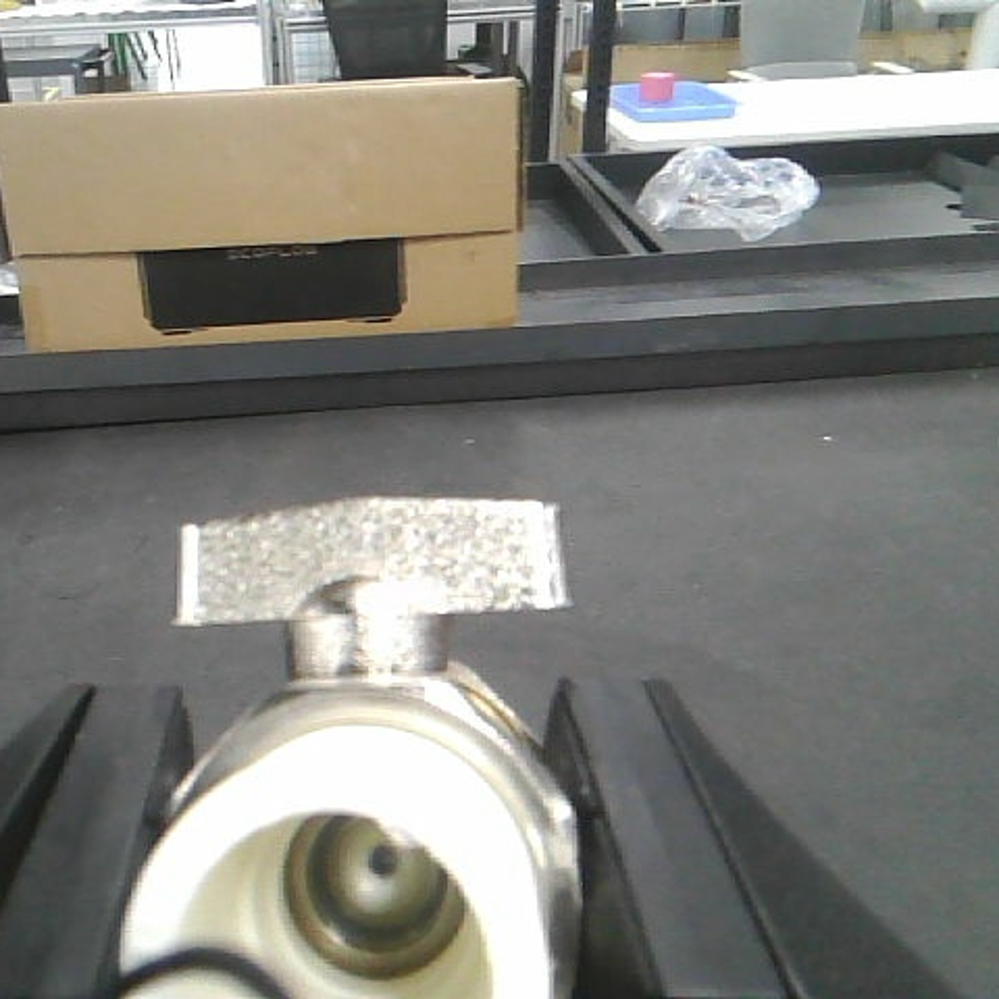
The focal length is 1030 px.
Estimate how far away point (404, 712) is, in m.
0.10
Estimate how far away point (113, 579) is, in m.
0.78
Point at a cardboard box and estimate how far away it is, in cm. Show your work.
Location: (329, 209)
Edge pixels: (10, 227), (517, 200)
Apparent size = sqrt((517 - 10)^2 + (227 - 200)^2) = 508 px
Real size: about 46.4 cm
Distance from the camera = focal length * real size / apparent size = 1030 * 46.4 / 508 = 94.1 cm
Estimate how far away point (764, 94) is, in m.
2.55
